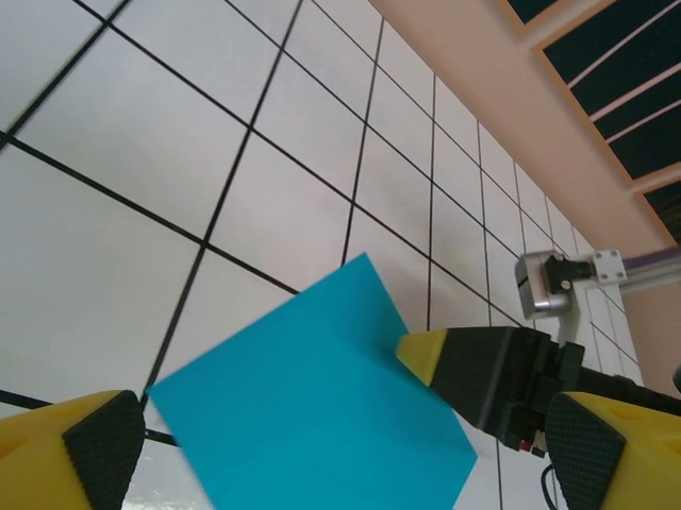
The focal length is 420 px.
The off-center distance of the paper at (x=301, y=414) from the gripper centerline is 1 inch to the left.
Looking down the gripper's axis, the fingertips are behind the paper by 4 inches.
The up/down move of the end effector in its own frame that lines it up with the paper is 5 inches down.
